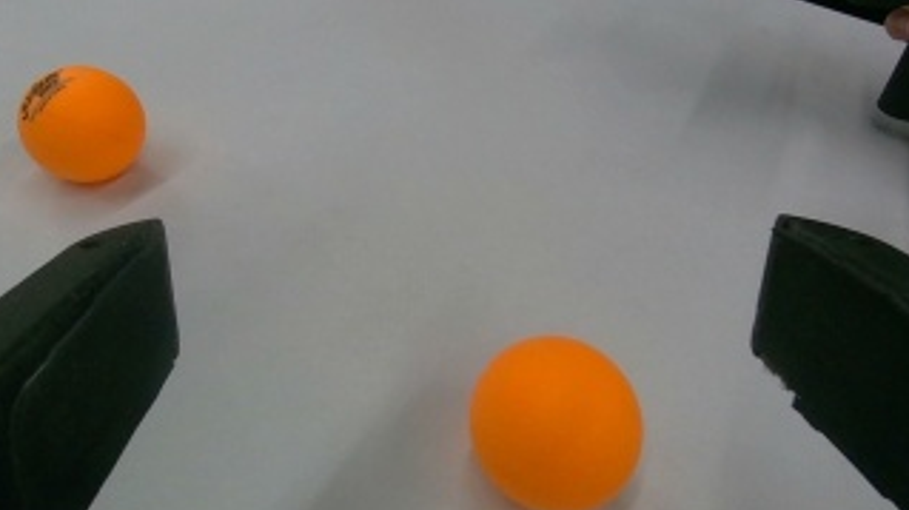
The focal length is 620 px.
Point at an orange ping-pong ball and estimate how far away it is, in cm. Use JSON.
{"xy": [554, 411], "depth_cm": 13.4}
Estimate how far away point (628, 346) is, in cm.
19.5
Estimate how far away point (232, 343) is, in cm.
18.0
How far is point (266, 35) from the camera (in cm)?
32.6
